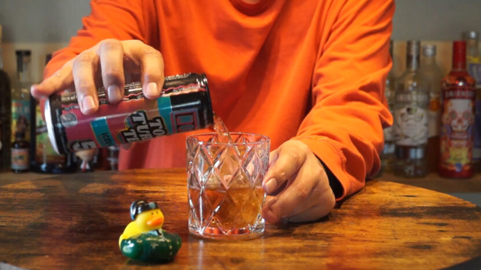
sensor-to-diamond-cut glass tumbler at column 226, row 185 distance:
0.79 m
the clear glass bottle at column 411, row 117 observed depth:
1.53 m
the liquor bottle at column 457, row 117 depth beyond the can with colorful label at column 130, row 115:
0.68 m
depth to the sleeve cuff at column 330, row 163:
0.91 m
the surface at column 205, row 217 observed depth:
0.79 m
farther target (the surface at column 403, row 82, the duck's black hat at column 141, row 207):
the surface at column 403, row 82
